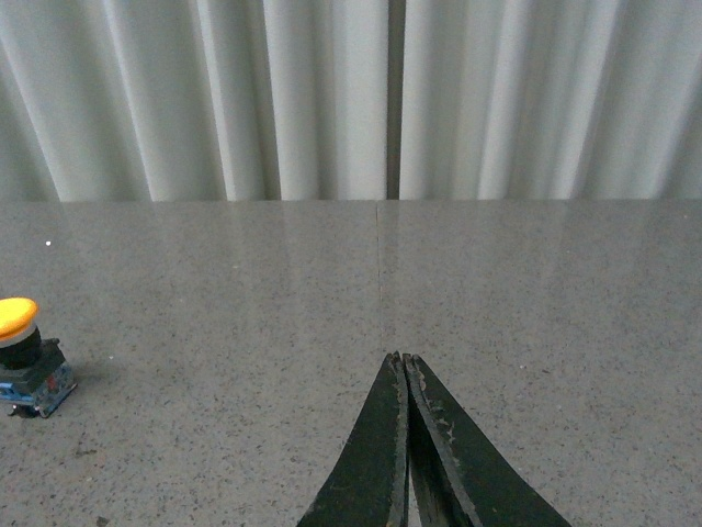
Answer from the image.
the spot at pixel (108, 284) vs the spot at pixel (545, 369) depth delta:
116 mm.
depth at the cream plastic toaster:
Not visible.
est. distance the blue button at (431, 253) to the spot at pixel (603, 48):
Blue button not visible.
